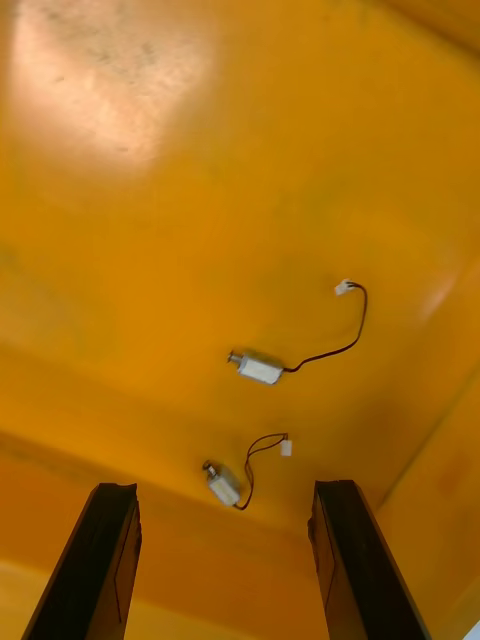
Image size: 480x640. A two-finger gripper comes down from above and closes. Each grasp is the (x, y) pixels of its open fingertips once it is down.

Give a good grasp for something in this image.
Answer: [[242, 390], [264, 336]]

